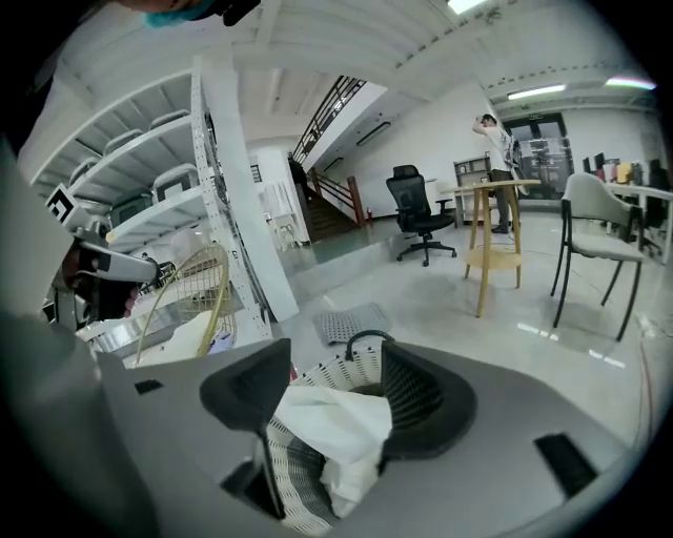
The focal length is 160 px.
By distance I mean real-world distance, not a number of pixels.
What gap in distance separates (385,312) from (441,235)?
2.14 meters

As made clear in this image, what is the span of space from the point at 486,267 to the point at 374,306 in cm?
77.4

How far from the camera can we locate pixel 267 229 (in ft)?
3.77

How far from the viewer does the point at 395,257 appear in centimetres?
202.9

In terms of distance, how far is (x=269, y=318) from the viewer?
4.393ft

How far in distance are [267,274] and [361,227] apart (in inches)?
122.53

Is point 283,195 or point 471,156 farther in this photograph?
point 283,195

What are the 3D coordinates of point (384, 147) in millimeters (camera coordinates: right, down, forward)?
(1266, -3263, 3695)

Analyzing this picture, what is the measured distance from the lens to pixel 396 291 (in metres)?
1.28

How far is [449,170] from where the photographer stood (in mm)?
2618

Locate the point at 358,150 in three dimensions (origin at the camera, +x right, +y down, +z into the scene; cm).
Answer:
(64.7, -375.9, 449.8)

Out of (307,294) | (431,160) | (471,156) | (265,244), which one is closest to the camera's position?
(265,244)

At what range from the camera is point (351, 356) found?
1.055 feet

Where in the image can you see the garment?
(334, 418)

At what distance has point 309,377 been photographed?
30.0 cm

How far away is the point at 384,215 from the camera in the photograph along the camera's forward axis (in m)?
4.80

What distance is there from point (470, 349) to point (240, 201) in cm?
167.7

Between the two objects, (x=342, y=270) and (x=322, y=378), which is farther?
(x=342, y=270)
